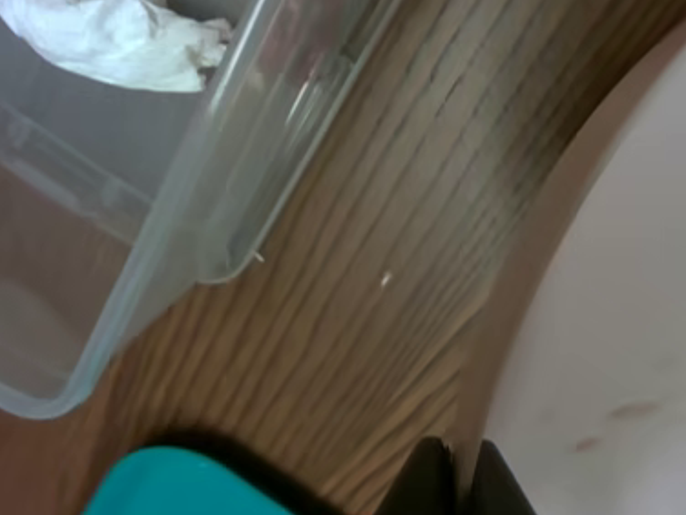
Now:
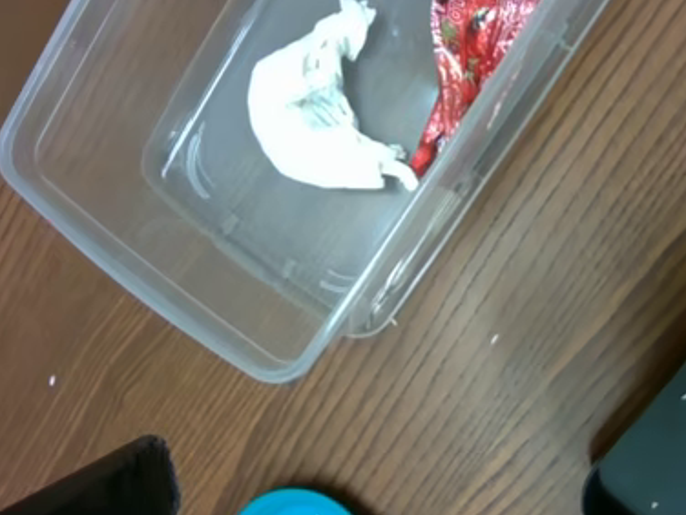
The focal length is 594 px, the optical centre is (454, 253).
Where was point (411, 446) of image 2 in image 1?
[298, 397]
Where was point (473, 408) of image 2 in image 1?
[367, 357]
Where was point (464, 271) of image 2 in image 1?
[342, 193]
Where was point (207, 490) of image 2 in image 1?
[77, 439]
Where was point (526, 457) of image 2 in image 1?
[432, 410]
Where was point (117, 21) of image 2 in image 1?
out of view
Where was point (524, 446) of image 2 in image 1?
[430, 399]
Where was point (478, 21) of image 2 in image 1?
out of view
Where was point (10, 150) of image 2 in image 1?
out of view
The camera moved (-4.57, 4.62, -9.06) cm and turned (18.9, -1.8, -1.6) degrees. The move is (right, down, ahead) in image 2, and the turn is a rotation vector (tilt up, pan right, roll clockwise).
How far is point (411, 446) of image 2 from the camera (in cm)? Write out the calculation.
In image 1: (298, 397)
Lens distortion: small
Corrected for the turn = (298, 397) rotated by (-18.9, 1.8, 1.6) degrees = (289, 624)
Disparity in y = 624 − 446 = 178 px
Pixels from centre = 624 − 253 = 371 px
Depth = (focal length × move down − pixels from centre × move ahead) / disparity = (594 × 4.62 − 371 × (-9.06)) / 178 = (2744.28 − (-3361.26)) / 178 = 6105.54 / 178 = 34.3 cm
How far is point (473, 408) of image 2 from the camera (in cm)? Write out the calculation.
In image 1: (367, 357)
Lens distortion: small
Corrected for the turn = (367, 357) rotated by (-18.9, 1.8, 1.6) degrees = (370, 576)
Disparity in y = 576 − 408 = 168 px
Pixels from centre = 576 − 253 = 323 px
Depth = (focal length × move down − pixels from centre × move ahead) / disparity = (594 × 4.62 − 323 × (-9.06)) / 168 = (2744.28 − (-2926.38)) / 168 = 5670.66 / 168 = 33.8 cm
